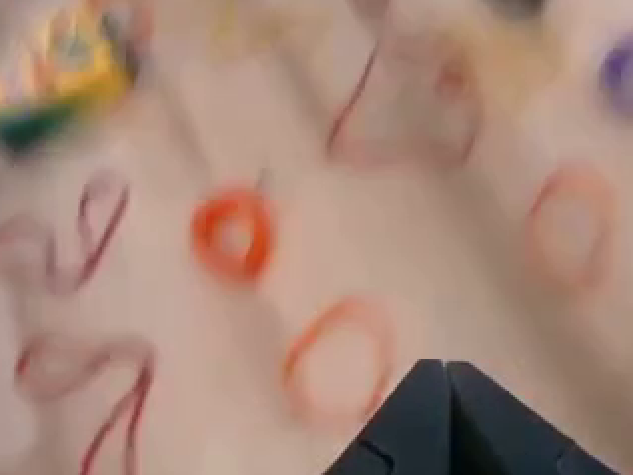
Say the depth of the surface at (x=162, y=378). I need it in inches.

13.9 inches

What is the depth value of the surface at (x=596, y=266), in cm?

31.7 centimeters

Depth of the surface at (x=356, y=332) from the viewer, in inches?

13.2 inches

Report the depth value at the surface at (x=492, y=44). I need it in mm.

406 millimeters

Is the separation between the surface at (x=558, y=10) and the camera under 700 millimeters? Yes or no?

yes

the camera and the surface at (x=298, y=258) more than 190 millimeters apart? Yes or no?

yes

